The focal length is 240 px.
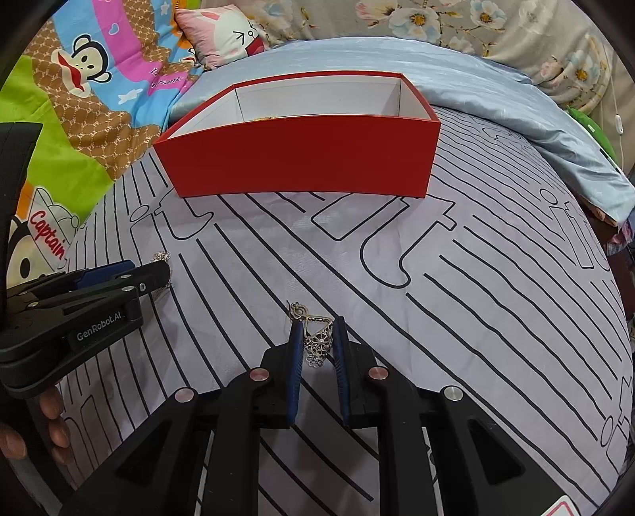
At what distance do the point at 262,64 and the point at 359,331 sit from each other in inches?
27.69

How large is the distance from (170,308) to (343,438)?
0.134 meters

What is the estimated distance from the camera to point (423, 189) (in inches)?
6.70

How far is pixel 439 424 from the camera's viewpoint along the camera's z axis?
56 mm

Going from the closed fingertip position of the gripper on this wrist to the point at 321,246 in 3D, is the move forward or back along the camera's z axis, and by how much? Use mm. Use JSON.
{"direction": "forward", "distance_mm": 31}

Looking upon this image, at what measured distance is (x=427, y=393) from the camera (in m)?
0.067

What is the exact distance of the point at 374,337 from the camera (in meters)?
0.124

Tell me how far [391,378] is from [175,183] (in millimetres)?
233

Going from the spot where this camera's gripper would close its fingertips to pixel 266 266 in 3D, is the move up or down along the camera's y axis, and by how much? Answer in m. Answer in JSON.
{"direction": "up", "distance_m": 0.037}

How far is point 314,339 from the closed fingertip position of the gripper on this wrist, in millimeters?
5

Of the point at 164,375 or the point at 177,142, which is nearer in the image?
the point at 164,375

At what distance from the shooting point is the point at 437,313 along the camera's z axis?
126 mm

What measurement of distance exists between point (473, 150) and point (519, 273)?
0.168 m

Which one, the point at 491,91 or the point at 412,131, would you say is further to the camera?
the point at 491,91

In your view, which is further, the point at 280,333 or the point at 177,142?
the point at 177,142

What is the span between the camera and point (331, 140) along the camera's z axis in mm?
148

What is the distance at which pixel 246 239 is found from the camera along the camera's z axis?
0.170 meters

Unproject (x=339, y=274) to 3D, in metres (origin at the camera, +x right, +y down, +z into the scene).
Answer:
(0.012, 0.004, 0.147)

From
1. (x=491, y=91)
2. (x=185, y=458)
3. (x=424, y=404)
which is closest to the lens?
(x=185, y=458)

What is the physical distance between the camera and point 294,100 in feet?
0.906

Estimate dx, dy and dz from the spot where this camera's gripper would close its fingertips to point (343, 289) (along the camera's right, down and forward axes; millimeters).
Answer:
(13, -23, 12)

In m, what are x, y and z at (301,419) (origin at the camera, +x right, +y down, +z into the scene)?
(-0.008, 0.074, 0.103)

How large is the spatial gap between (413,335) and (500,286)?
0.072m

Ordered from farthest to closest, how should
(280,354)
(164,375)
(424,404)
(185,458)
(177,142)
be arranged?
(177,142) → (164,375) → (280,354) → (424,404) → (185,458)

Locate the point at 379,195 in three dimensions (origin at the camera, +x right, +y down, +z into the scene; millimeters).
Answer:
(47, -55, 181)

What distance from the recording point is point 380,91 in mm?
250

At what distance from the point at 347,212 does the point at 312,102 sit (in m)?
0.209
